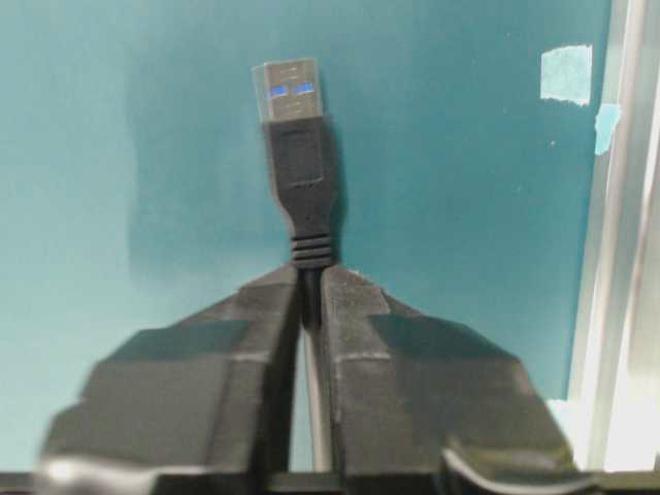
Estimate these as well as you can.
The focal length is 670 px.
please estimate depth for the surface at 62,345
Answer in a sentence.
Answer: It's 17.0 cm away.
Looking at this photo, what's the depth of the surface at 319,54? Tell me briefly.
Answer: Somewhere near 14.4 cm.
Checking: how far is the surface at 62,345 from the surface at 485,98? Tell me briefly.
Answer: roughly 12.0 cm
Is the surface at 485,98 less than 8 cm from the camera?
Answer: No.
Tell me the distance between the camera and the surface at 50,277. Answer in a sentence.
Answer: It's 16.3 cm away.
Checking: how far is the surface at 521,164 from my camera right now? Answer in a sentence.
Answer: The surface at 521,164 sits about 15.3 cm away.
Distance of the surface at 59,187 from the lens? Tell me briefly.
Answer: 15.5 cm or so.
